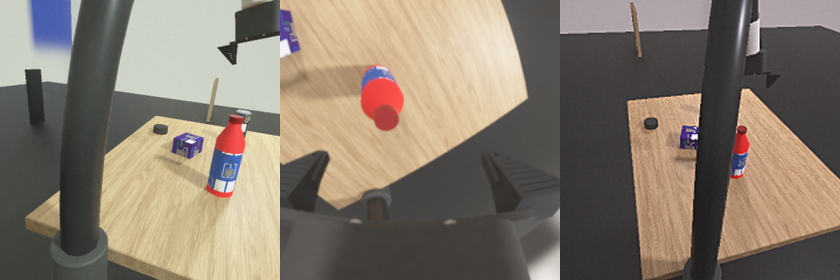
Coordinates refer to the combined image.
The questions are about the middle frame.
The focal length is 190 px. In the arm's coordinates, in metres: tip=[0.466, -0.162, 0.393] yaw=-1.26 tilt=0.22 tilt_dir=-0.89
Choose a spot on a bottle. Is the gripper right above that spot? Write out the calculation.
Bottle: at (381, 97)
Where the gripper would land: (376, 63)
Offset right in the image ~ -0.002 m
Offset up in the image ~ -0.016 m
Image right, in the arm's axes = (cos(yaw), sin(yaw)) = (cos(-1.26), sin(-1.26)) = (0.306, -0.952)
Image up, in the arm's axes = (-sin(yaw), cos(yaw)) = (0.952, 0.306)
Move = offset right * image right + offset up * image up = -0.002 * (0.306, -0.952) + (-0.016) * (0.952, 0.306) = (-0.016, -0.003) m
Target = tip + move = (0.466, -0.162) + (-0.016, -0.003) = (0.450, -0.165) m
Length of the move = sqrt((-0.016)**2 + (-0.003)**2) = 0.016 m
Lined up (within 0.02 m)? 0.016 < 0.02, so yes
